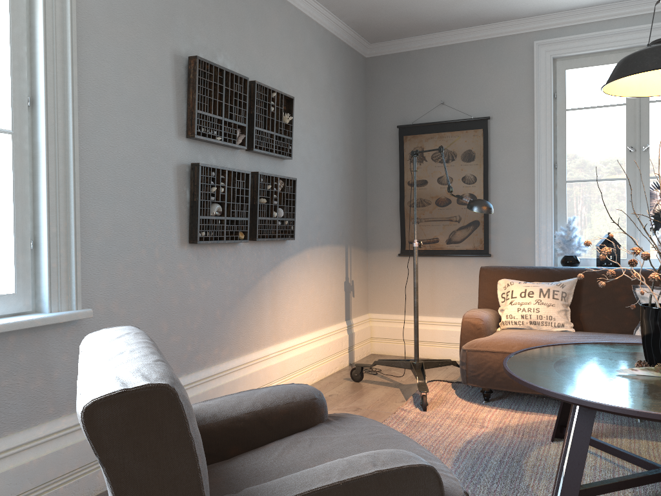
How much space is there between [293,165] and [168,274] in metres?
1.42

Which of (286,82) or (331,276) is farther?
(331,276)

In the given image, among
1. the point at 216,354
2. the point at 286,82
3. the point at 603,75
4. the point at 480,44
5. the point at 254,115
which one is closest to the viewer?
the point at 216,354

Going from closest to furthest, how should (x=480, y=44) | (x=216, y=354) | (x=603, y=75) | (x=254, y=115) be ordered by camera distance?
(x=216, y=354), (x=254, y=115), (x=603, y=75), (x=480, y=44)

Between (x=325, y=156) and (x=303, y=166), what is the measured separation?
0.38 m

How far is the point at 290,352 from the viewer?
3851mm

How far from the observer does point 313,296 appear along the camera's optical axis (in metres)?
4.21

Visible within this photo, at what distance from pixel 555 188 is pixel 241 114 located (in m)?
2.62

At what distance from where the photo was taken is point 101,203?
245 cm

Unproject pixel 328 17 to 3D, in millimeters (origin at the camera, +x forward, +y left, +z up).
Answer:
(4337, 12, 1715)

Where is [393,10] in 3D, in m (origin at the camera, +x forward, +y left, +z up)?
(4.27, -0.47, 1.75)

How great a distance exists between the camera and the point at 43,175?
219 cm

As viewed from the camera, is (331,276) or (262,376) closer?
(262,376)

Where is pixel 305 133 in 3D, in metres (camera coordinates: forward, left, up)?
(4.11, 0.18, 0.80)

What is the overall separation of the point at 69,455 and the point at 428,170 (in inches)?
139

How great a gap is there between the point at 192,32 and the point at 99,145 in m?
0.92

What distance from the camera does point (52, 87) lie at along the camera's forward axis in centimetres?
222

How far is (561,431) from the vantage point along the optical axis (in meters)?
2.88

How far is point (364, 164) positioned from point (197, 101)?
2.39m

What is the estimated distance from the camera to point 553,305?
12.1ft

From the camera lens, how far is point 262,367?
11.6 ft

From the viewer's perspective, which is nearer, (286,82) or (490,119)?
(286,82)

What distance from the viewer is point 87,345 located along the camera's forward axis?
153 cm
